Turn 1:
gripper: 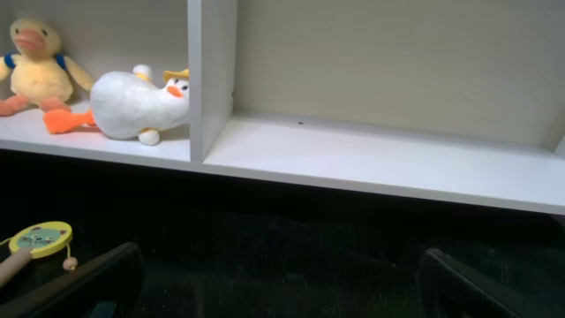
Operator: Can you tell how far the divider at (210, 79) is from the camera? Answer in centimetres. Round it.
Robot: Around 31 centimeters.
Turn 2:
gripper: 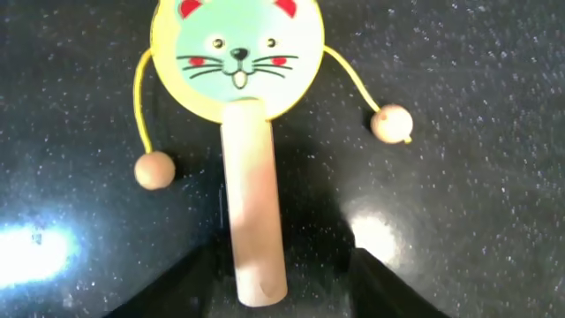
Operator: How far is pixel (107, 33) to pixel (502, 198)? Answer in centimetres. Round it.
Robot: Around 15 centimeters.
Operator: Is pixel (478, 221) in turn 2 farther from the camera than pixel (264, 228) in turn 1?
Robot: No.
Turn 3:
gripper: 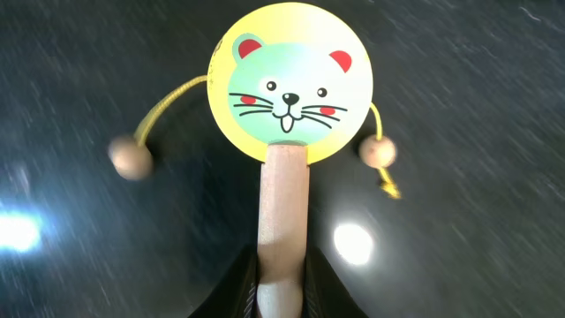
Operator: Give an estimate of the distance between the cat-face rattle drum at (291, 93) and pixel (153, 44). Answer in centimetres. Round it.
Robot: Around 6 centimeters.
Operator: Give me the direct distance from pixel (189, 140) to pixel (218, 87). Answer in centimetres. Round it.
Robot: Around 3 centimeters.
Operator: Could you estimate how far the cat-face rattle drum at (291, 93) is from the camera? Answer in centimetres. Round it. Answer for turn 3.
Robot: Around 8 centimeters.
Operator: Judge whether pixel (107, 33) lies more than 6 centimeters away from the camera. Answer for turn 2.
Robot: Yes.
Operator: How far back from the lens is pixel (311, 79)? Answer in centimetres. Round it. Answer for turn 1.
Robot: Around 46 centimeters.
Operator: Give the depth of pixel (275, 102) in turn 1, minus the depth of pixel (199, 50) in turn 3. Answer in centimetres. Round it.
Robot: 38 centimeters.
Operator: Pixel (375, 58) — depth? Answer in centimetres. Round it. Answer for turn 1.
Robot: Around 45 centimeters.
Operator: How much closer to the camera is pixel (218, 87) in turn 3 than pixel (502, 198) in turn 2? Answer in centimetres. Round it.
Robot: 2 centimeters.
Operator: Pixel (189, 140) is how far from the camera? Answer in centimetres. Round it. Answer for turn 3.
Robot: Around 10 centimeters.
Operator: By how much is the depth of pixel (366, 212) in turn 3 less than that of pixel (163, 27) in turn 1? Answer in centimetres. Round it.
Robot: 30 centimeters.
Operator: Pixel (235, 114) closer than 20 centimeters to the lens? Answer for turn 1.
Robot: No.
